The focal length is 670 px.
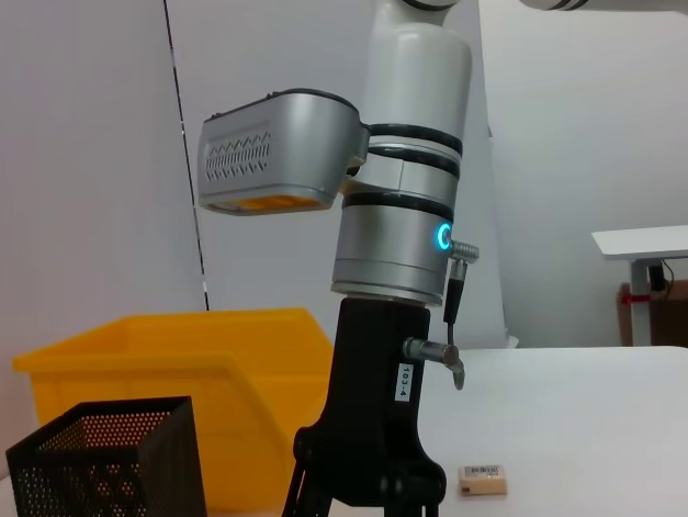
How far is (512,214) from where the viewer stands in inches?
93.99

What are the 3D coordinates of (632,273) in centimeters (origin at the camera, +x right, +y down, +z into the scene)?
(79.3, 4.2, 186.3)

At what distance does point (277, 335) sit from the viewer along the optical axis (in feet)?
1.827

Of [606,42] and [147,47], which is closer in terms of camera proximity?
[147,47]

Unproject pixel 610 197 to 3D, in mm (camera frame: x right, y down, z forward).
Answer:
(903, -209, 2295)

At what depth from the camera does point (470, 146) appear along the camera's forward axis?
79.9 cm

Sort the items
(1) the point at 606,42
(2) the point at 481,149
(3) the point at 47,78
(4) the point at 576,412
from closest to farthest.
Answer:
(4) the point at 576,412
(3) the point at 47,78
(2) the point at 481,149
(1) the point at 606,42

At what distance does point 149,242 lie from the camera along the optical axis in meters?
0.795

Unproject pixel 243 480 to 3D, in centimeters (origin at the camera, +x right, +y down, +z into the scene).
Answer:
(-6.8, 14.9, 44.9)

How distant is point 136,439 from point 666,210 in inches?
88.13

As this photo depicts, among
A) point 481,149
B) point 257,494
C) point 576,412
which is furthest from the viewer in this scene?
point 481,149

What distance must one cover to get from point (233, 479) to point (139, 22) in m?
0.589

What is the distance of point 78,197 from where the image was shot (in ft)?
2.245

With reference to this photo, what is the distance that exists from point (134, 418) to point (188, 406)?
0.038m

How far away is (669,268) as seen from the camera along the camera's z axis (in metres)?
2.077

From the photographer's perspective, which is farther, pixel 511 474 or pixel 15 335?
pixel 15 335

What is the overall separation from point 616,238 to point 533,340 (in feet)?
1.871

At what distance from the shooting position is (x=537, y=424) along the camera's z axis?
1.848 feet

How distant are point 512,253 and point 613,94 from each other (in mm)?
618

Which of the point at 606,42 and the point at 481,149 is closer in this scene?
the point at 481,149

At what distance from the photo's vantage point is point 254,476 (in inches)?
17.50

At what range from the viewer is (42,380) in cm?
48.6

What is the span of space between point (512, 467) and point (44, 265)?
0.455 meters
